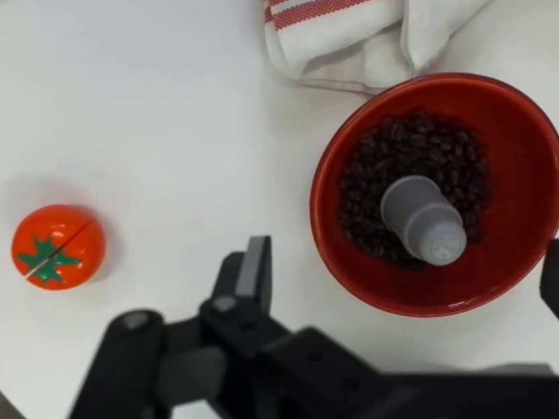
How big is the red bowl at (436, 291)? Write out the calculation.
Real size ≈ 16.2 cm
Edge pixels: (320, 254), (558, 135)
Size in the image = √((558 - 320)² + (254 - 135)²) = 266 px
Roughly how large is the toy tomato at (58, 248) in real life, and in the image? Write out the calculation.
Real size ≈ 5.8 cm
Edge pixels: (58, 205), (58, 289)
Size in the image = 289 - 205 = 84 px
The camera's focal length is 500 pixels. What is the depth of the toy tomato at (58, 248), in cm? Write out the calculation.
Distance from the camera = focal length × real size / size in the image = 500 × 5.8 / 84 = 34.5 cm
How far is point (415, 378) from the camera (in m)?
0.10
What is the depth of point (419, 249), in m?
0.30
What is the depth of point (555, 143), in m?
0.30
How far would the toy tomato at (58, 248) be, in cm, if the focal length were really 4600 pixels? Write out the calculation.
Distance from the camera = focal length × real size / size in the image = 4600 × 5.8 / 84 = 317.6 cm
